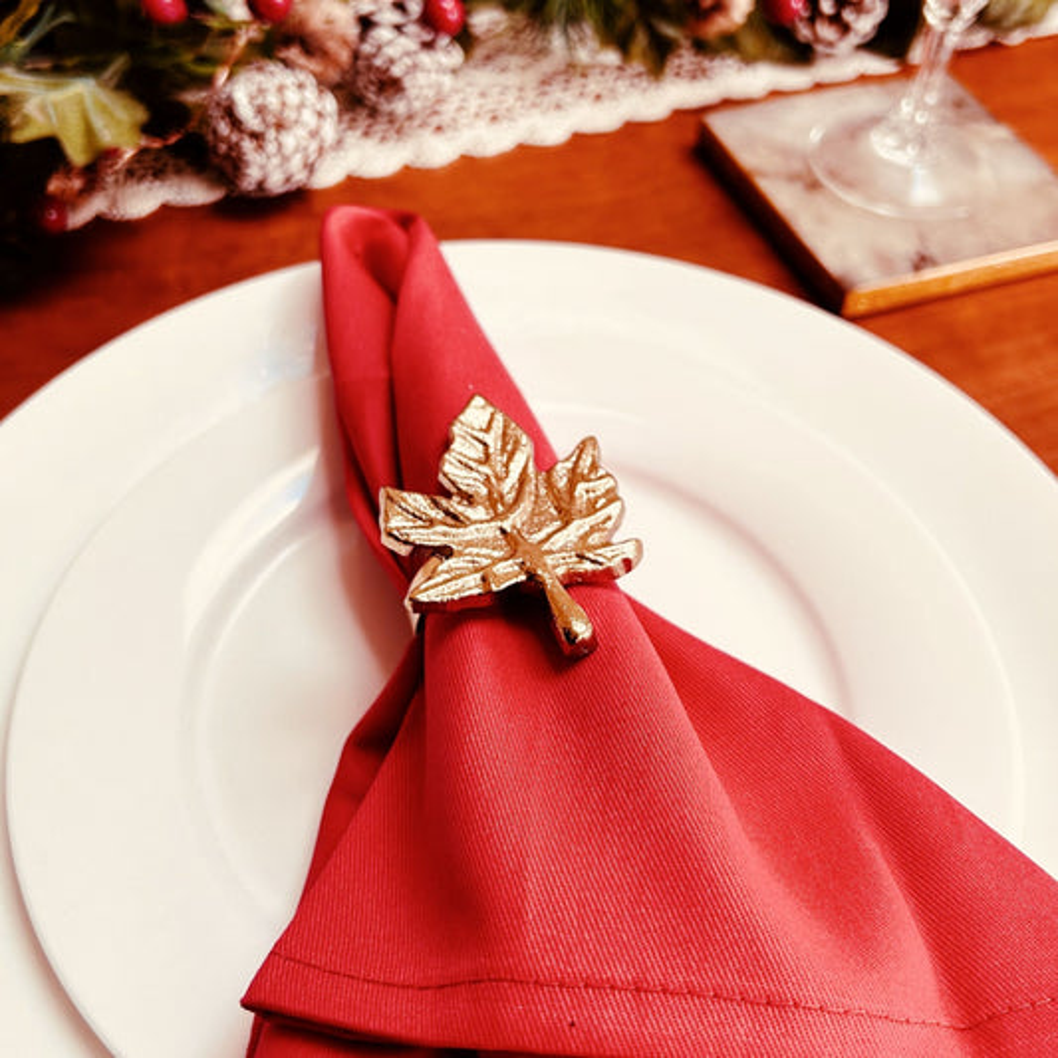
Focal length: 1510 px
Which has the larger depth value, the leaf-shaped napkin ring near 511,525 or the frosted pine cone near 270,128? the frosted pine cone
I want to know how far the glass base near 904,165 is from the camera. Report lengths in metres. 0.512 m
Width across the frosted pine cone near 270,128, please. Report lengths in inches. 1.7 in
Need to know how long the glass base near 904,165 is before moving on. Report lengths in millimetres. 63 mm
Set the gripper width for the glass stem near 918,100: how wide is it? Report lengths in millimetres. 12 mm
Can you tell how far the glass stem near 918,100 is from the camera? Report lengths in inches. 20.1 in
